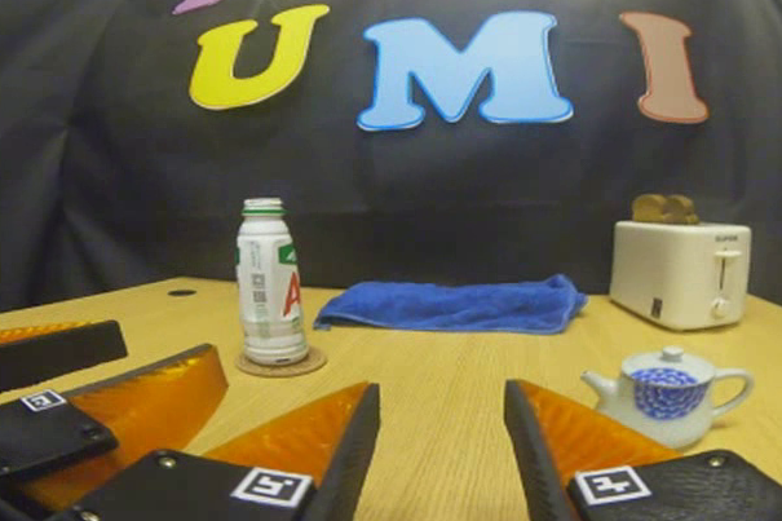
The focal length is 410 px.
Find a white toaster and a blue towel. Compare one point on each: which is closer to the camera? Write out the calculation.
White toaster: at (681, 261), depth ≈ 42.5 cm
Blue towel: at (493, 307), depth ≈ 54.7 cm
Depths: 42.5 < 54.7
Closer to the camera: white toaster
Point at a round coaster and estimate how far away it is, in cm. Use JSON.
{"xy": [314, 358], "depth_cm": 40.1}
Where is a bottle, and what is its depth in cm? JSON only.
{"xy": [268, 265], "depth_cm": 36.4}
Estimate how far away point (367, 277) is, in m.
0.75
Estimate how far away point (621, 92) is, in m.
0.62
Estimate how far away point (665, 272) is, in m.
0.45
